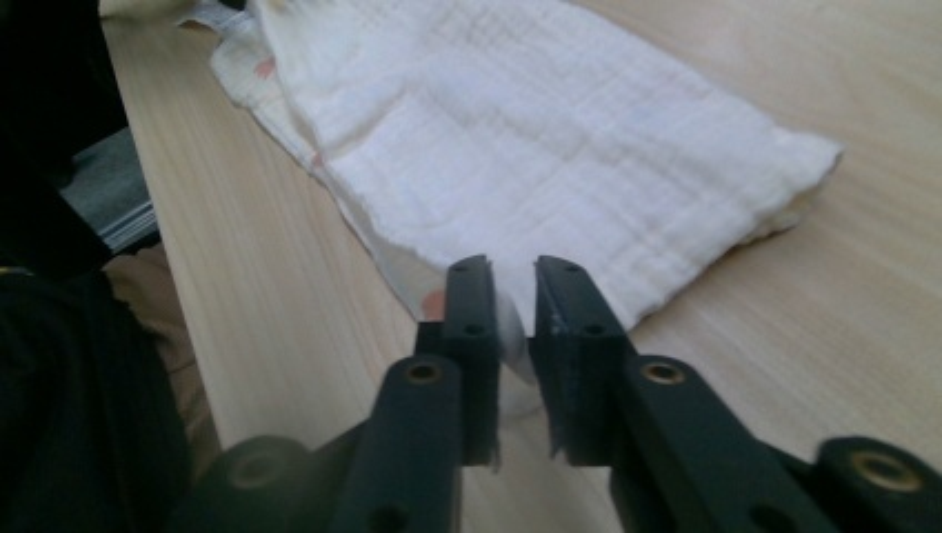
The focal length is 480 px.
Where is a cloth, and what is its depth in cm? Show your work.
Pixel: (507, 136)
Opposite edges: (303, 166), (834, 166)
Size in the image = 834 - 303 = 531 px
True size: about 19.1 cm
Depth = focal length * true size / size in the image = 480 * 19.1 / 531 = 17.3 cm
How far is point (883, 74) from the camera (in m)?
0.17
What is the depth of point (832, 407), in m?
0.12
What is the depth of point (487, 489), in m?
0.13
